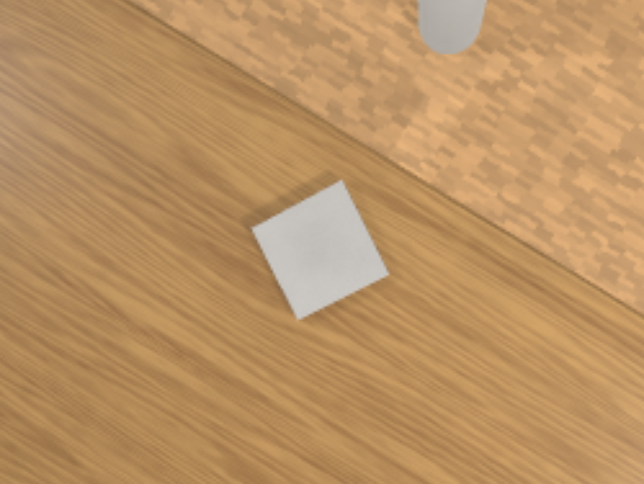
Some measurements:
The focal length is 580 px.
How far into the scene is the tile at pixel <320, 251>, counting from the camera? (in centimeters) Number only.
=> 26.4
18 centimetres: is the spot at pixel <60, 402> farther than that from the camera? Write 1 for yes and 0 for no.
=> 1
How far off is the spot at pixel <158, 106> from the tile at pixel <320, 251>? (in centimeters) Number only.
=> 10.2
